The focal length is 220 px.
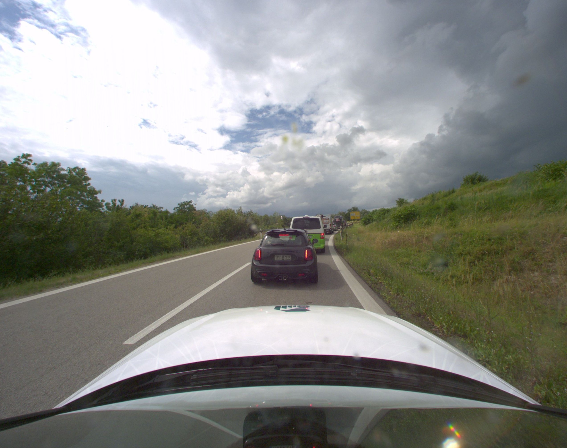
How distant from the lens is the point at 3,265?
8.74m

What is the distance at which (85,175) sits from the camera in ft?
58.4

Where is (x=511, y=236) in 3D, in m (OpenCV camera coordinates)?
(7.30, 0.39, 6.73)

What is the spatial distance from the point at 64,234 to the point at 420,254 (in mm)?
16341

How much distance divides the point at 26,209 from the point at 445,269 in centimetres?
1646

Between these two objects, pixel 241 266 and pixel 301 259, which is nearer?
pixel 301 259

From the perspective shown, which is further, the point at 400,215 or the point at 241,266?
the point at 400,215

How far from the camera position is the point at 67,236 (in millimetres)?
10890

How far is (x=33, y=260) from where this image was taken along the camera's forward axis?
32.6 ft

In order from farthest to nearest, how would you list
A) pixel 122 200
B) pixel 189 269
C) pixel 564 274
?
pixel 122 200
pixel 189 269
pixel 564 274

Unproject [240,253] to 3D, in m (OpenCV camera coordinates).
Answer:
(-2.31, 1.57, 11.63)

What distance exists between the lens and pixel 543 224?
6.39 m

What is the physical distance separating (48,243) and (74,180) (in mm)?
10238

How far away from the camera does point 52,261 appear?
10190 mm

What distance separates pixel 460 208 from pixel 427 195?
21.7 metres

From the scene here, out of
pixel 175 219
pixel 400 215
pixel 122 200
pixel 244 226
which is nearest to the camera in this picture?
pixel 122 200

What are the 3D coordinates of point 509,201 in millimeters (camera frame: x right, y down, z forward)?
(14608, -1447, 13593)

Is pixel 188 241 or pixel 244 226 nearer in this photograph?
pixel 188 241

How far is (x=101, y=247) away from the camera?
43.4 ft

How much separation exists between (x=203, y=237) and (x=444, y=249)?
20.9 m

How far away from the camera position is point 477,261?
272 inches

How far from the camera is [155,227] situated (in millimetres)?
20871

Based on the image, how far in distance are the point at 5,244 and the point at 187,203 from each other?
236 ft
